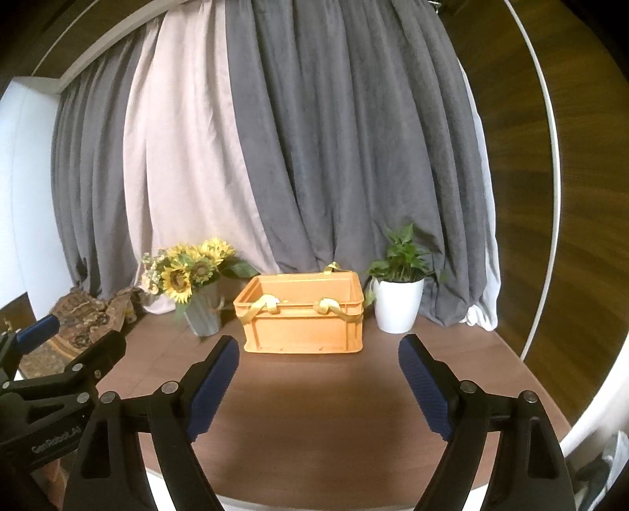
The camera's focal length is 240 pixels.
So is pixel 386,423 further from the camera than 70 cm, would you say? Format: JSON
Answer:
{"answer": false}
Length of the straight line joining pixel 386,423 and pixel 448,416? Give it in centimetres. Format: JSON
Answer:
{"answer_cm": 36.6}
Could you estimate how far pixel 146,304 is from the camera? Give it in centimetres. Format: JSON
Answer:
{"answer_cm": 75.8}
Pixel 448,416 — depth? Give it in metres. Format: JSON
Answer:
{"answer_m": 0.060}
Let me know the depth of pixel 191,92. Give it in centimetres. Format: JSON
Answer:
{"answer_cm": 52.4}
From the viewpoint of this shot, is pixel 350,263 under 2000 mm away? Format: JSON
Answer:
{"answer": true}
